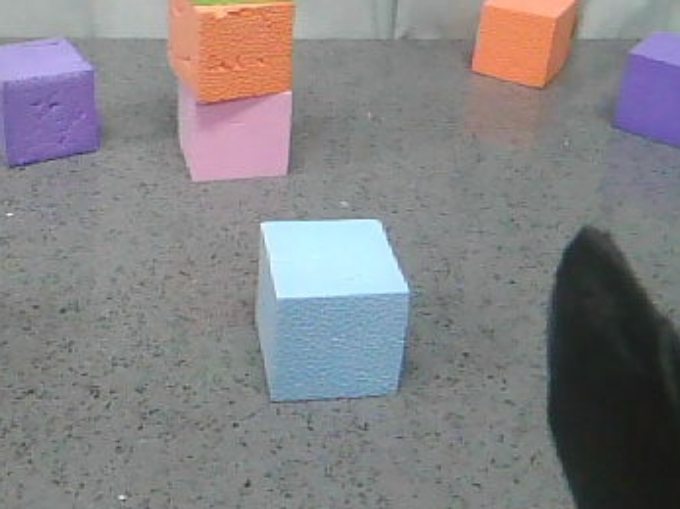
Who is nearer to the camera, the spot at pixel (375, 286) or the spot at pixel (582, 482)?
the spot at pixel (582, 482)

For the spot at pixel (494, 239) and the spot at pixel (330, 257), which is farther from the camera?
the spot at pixel (494, 239)

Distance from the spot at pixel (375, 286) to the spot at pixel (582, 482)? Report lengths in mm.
323 mm

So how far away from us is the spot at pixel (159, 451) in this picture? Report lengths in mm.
416 mm

